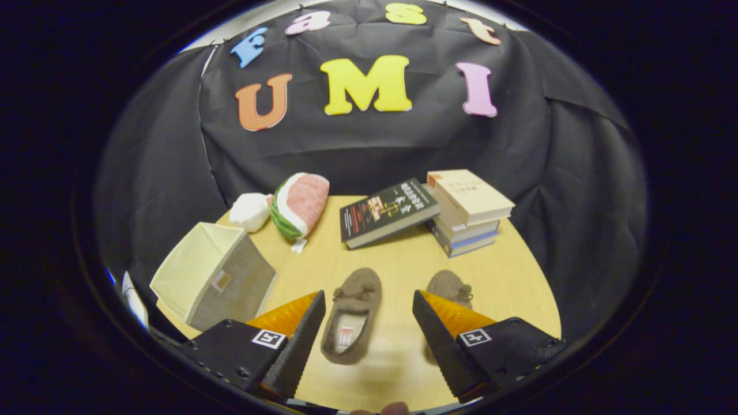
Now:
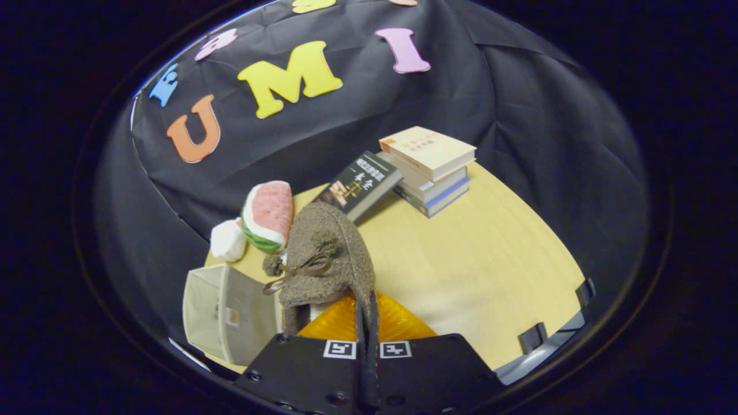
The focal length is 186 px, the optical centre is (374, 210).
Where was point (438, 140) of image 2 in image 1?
[482, 189]
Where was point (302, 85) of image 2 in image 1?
[376, 96]
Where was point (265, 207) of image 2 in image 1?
[302, 195]
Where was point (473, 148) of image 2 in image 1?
[511, 205]
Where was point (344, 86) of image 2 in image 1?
[412, 110]
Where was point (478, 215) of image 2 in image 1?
[492, 266]
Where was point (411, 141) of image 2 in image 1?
[457, 182]
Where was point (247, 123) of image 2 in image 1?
[313, 114]
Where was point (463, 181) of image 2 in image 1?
[492, 233]
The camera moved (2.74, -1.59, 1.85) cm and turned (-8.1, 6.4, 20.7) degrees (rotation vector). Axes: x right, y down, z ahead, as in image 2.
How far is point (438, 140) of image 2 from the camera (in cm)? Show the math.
Same point in image 1: (482, 189)
Lens distortion: too large to triangulate
Estimated depth: about 48.0 cm
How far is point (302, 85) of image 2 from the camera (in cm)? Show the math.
Same point in image 1: (376, 96)
Lens distortion: too large to triangulate
Estimated depth: about 49.6 cm
